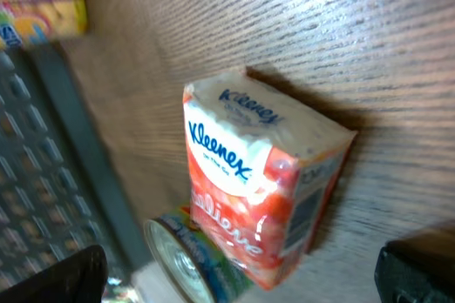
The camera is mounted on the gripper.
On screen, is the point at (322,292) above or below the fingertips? below
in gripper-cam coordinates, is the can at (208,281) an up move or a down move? down
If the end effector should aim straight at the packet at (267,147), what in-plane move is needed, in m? 0.007 m right / 0.042 m up
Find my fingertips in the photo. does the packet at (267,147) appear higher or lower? higher
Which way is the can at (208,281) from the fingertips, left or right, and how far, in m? 0.017 m left
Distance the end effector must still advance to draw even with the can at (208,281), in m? 0.034 m
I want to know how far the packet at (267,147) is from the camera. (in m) 0.075 m
